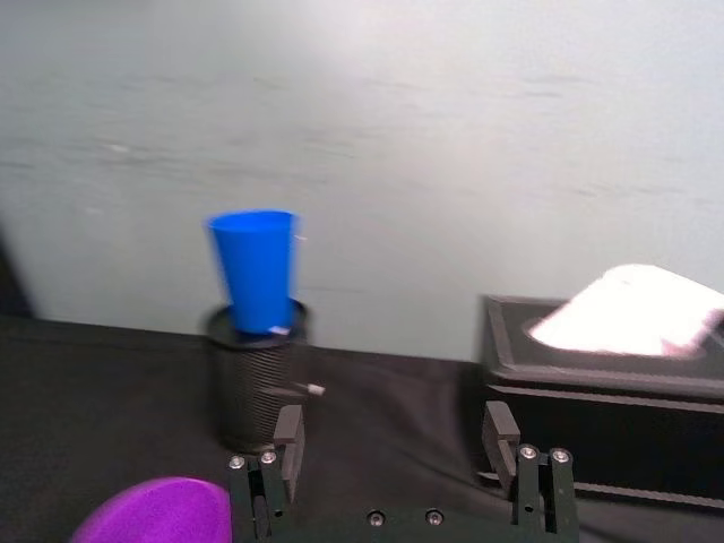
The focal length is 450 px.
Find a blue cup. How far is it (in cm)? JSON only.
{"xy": [255, 248], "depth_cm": 29.5}
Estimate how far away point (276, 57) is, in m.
0.641
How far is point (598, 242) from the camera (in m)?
0.637
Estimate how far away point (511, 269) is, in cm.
67.9
